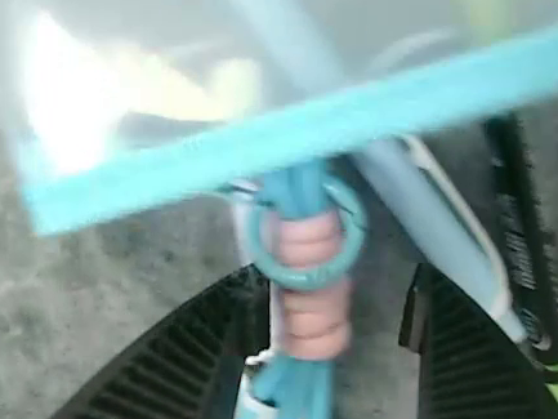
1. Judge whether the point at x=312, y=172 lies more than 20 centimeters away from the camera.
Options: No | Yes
No
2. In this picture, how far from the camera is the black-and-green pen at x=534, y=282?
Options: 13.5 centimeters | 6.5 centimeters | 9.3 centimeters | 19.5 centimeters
13.5 centimeters
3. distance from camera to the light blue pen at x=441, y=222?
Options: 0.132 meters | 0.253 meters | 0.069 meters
0.132 meters
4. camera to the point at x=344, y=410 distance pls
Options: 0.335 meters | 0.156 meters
0.156 meters
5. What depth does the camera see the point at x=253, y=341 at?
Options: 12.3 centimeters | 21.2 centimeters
12.3 centimeters
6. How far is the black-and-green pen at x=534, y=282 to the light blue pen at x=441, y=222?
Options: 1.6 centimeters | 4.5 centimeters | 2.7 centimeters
2.7 centimeters
